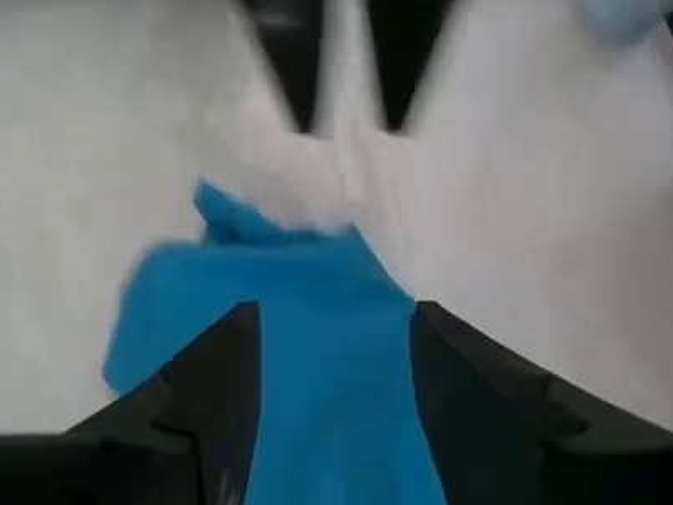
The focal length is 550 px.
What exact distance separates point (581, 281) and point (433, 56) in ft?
0.646

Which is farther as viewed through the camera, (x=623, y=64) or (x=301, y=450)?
(x=623, y=64)

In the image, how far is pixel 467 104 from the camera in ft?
1.209

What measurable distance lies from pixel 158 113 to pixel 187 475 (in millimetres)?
322

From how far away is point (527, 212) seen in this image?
34.6 cm

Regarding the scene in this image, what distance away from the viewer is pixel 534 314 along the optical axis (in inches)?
12.66

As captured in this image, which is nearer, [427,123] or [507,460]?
[507,460]

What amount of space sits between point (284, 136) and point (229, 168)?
42 mm

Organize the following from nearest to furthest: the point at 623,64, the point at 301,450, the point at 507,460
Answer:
the point at 507,460 → the point at 301,450 → the point at 623,64

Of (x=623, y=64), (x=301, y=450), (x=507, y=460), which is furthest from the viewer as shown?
(x=623, y=64)

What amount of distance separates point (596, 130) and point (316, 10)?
0.283m

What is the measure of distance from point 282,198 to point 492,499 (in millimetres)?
267

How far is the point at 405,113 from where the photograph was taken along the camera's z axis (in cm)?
19.9

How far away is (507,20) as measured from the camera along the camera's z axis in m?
0.402

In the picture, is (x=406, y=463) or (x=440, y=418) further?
(x=406, y=463)

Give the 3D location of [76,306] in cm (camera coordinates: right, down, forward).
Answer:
(-14.1, 2.9, 28.2)

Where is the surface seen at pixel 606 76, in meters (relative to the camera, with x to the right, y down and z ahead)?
(0.188, -0.124, 0.396)

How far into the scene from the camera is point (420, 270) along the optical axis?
320 millimetres

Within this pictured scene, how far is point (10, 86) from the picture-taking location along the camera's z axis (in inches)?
12.72

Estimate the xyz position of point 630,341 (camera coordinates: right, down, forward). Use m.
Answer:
(0.164, 0.050, 0.324)

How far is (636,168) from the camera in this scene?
369mm

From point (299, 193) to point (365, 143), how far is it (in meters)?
0.056

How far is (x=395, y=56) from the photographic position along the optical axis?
19.4cm
